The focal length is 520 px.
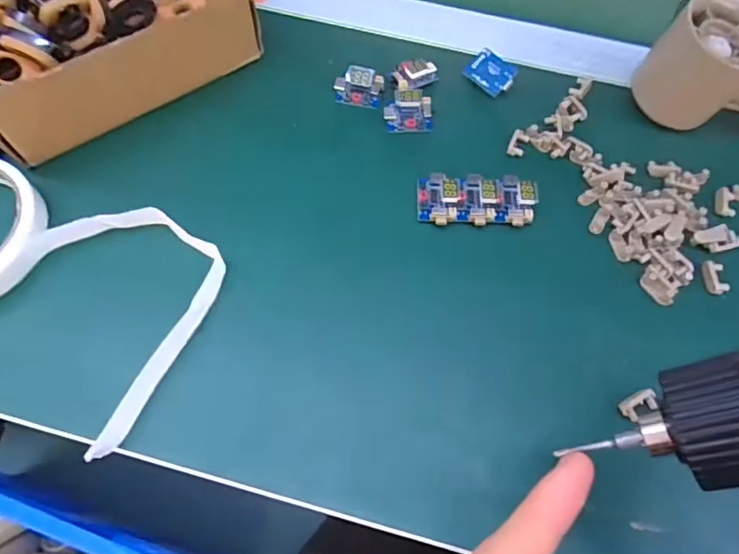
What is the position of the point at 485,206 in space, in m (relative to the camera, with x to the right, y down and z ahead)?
(0.067, -0.040, 0.294)

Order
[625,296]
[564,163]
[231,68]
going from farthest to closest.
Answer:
[231,68] → [564,163] → [625,296]

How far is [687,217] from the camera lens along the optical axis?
0.938ft

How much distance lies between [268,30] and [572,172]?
229mm

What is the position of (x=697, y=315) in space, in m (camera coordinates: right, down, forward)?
(0.177, 0.021, 0.269)

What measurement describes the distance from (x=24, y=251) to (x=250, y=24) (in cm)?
18.4

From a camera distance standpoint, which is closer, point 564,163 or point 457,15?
point 564,163

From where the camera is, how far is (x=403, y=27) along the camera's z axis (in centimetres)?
36.7

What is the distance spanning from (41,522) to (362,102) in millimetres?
553

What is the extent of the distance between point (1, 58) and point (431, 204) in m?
0.24

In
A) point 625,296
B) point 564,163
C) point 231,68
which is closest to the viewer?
point 625,296

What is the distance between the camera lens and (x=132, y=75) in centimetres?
32.6

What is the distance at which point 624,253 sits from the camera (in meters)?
0.28

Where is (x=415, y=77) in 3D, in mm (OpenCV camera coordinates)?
(30, -127, 330)

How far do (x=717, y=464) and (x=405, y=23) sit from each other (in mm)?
338

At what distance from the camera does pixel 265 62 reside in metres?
0.35

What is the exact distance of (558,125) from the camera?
0.32 meters

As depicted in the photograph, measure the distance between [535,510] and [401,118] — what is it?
24.7cm

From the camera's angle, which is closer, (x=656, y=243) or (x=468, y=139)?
(x=656, y=243)

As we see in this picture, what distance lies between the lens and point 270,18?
37.3 cm

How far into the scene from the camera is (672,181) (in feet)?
0.99

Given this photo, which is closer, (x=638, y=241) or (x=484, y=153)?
(x=638, y=241)

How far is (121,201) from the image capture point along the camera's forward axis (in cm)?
32.3
